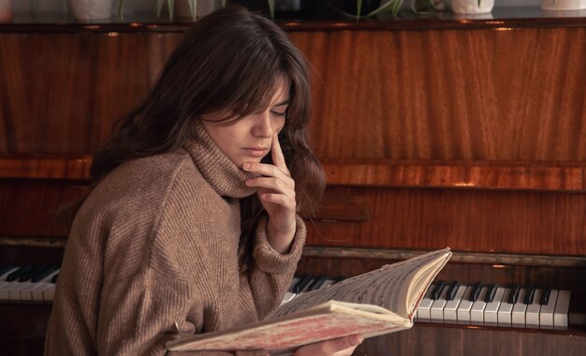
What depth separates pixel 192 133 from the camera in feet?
6.25

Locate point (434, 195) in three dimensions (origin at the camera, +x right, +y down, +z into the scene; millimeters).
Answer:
(386, 47, 2645)

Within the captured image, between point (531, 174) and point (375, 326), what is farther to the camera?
point (531, 174)

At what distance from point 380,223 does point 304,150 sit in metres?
0.57

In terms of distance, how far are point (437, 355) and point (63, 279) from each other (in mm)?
993

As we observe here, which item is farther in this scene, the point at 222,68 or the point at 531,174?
the point at 531,174

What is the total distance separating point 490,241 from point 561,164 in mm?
273

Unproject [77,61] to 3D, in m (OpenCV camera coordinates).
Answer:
(-0.63, -0.34, 2.85)

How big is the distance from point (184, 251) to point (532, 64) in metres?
1.26

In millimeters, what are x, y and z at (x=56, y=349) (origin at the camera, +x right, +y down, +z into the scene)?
(-454, 330, 1865)

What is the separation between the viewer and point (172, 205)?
174 centimetres

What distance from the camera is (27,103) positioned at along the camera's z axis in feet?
9.49

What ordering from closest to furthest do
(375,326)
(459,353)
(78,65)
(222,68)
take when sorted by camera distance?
(375,326), (222,68), (459,353), (78,65)

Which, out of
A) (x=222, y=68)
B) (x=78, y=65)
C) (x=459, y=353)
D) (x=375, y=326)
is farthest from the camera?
(x=78, y=65)

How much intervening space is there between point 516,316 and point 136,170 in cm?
105

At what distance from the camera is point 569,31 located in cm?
253

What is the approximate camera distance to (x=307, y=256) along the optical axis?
2693mm

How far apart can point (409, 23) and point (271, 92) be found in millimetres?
878

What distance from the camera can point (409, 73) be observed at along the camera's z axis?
2664 millimetres

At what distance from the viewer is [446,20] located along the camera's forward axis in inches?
103

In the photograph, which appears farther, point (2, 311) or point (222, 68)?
point (2, 311)

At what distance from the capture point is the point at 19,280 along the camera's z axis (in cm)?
268

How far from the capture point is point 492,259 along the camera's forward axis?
257cm
